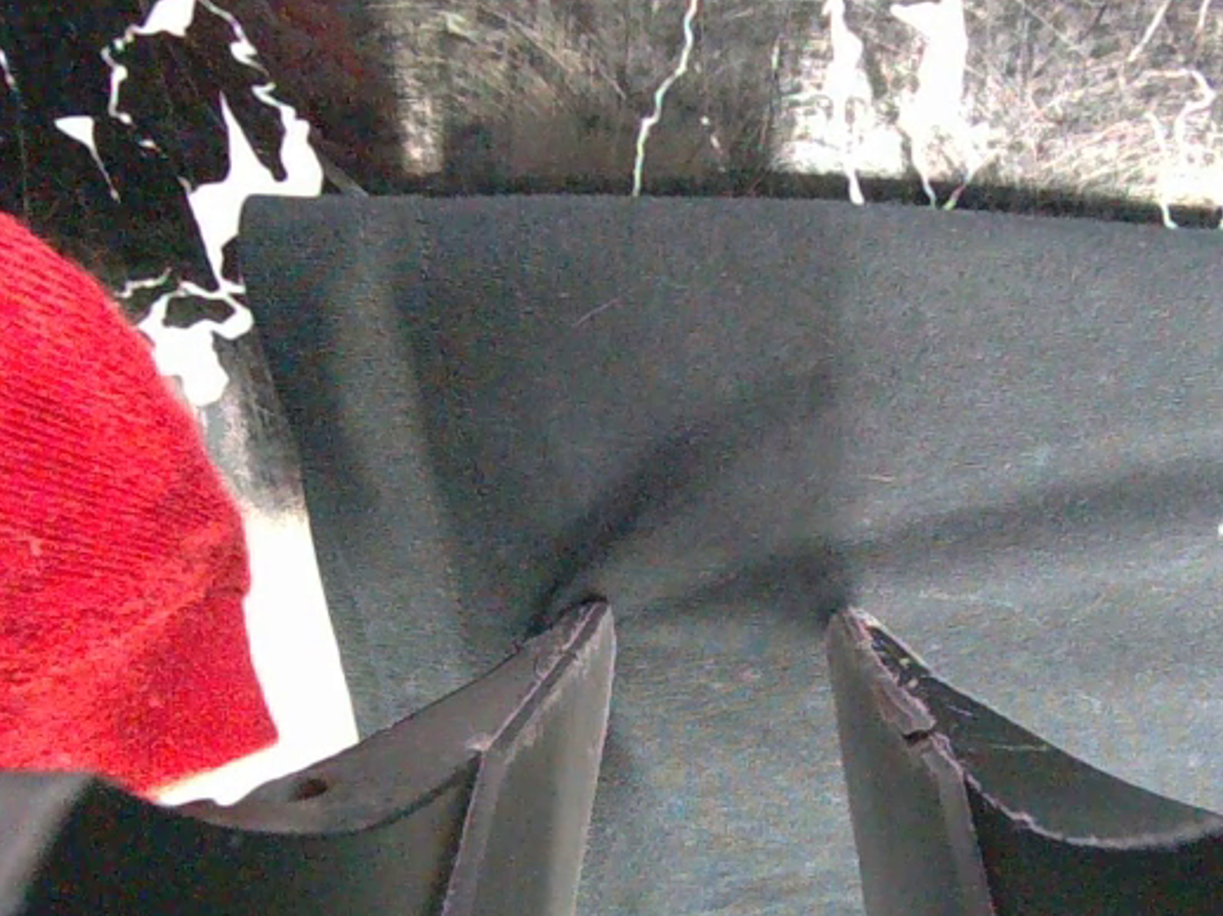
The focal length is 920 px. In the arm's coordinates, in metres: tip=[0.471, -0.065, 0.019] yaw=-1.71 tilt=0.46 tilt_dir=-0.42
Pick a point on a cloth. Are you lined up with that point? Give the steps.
Cloth: pixel (105, 537)
Spot straight below the gripper: (711, 619)
Error right in the picture ≈ -0.055 m
Error up in the picture ≈ 0.048 m
Picture right, in the arm's axes = (cos(yaw), sin(yaw)) = (cos(-1.71), sin(-1.71)) = (-0.139, -0.990)
Picture up, in the arm's axes = (-sin(yaw), cos(yaw)) = (0.990, -0.139)
Move = error right · picture right + error up · picture up = -0.055 · (-0.139, -0.990) + 0.048 · (0.990, -0.139) = (0.055, 0.048) m
Goal = tip + move = (0.471, -0.065) + (0.055, 0.048) = (0.526, -0.017) m
Length of the move = √(0.055² + 0.048²) = 0.073 m
Lined up (within 0.02 m)? 0.073 ≥ 0.02, so no
